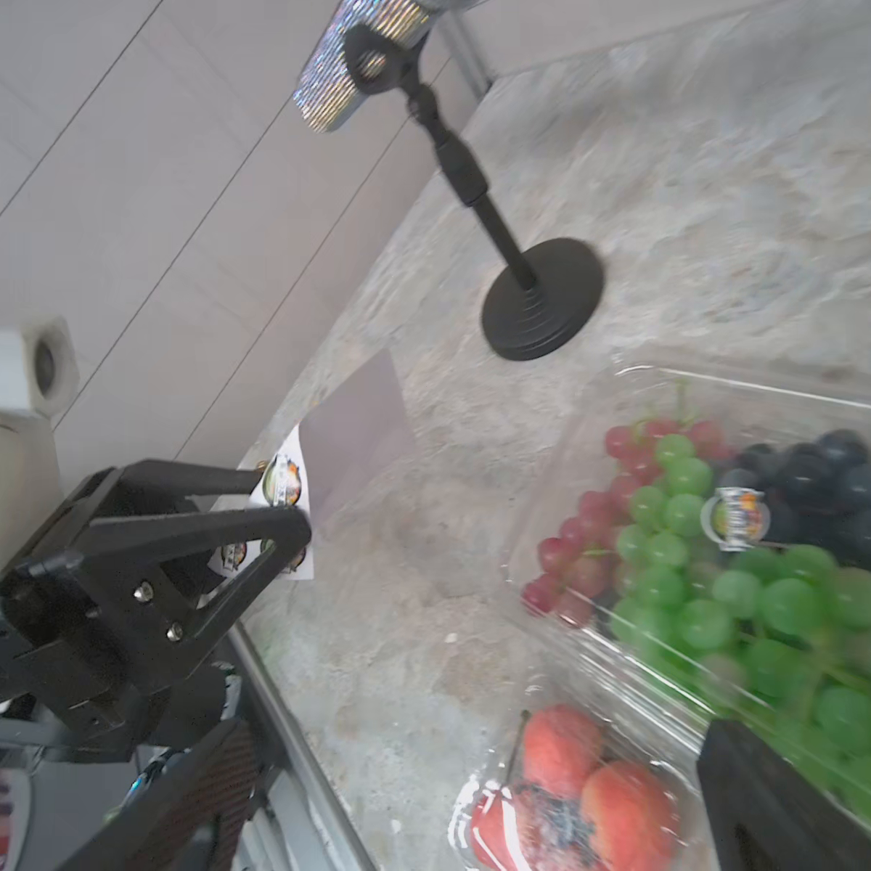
To center the gripper on the sticker near (736, 518), go left or right?
right
hmm, the red-fruit box near (581, 796)... left of my hand or right?
right
Does the robot need to move its hand up or down, as its camera sees things, to point at the red-fruit box near (581, 796)?
down
how far in front of the tool tip is the red-fruit box near (581, 796), along the approach
A rough figure will do.
about 78 mm
